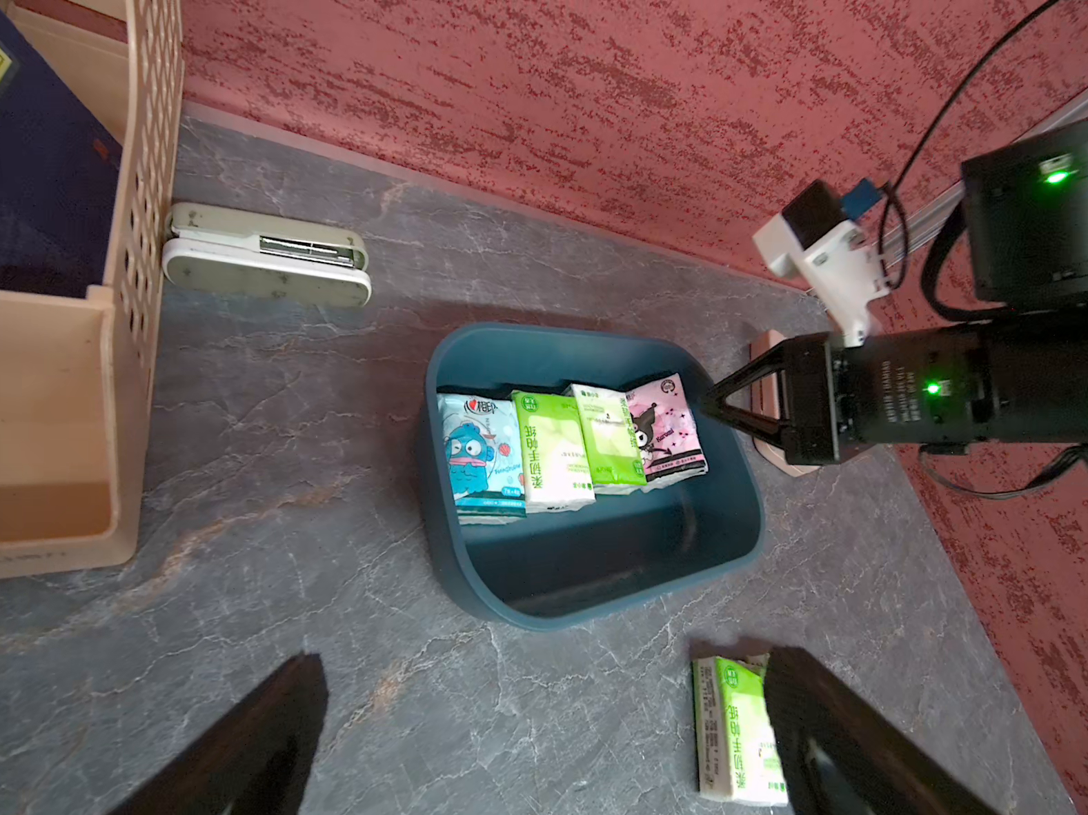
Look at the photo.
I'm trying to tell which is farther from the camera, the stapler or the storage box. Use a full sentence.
Of the stapler and the storage box, the one farther from the camera is the storage box.
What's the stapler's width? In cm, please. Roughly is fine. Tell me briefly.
The stapler measures 5cm across.
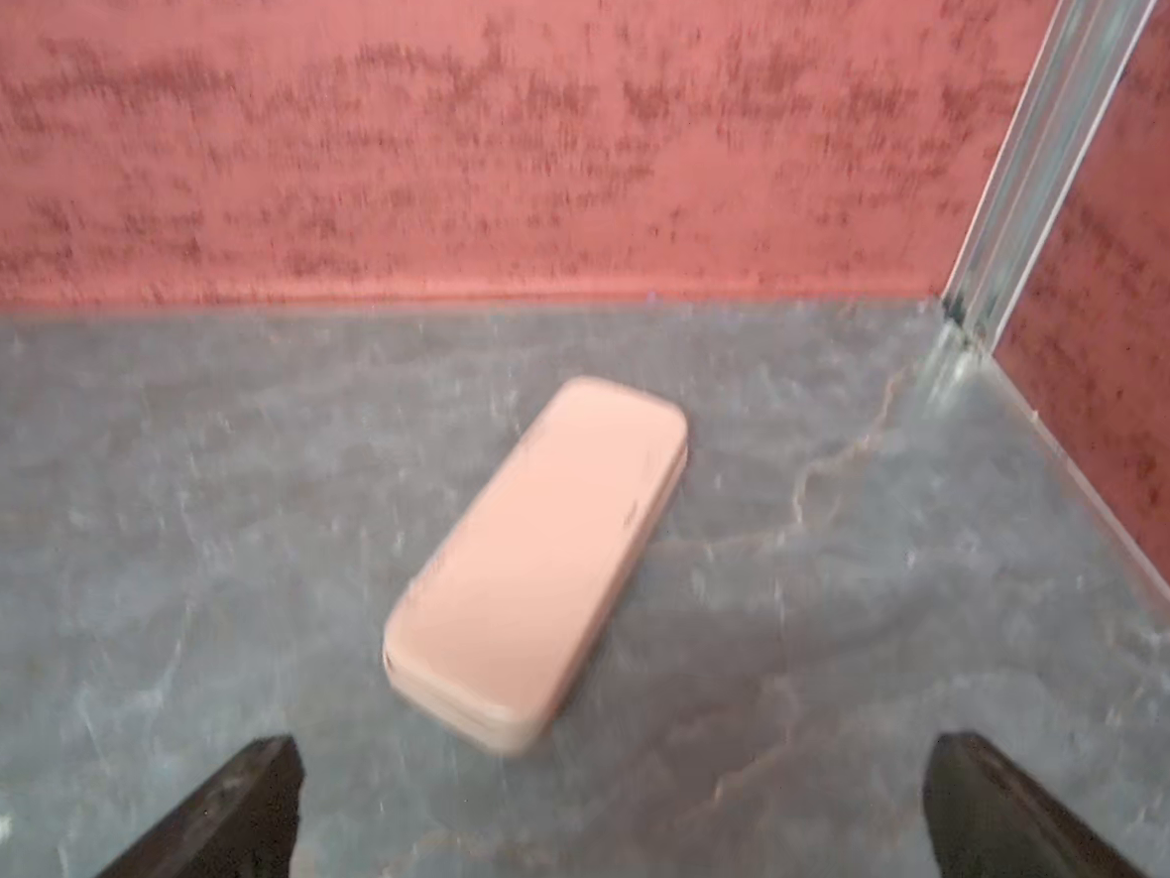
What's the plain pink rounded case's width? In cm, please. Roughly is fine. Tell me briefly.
The plain pink rounded case measures 7cm across.
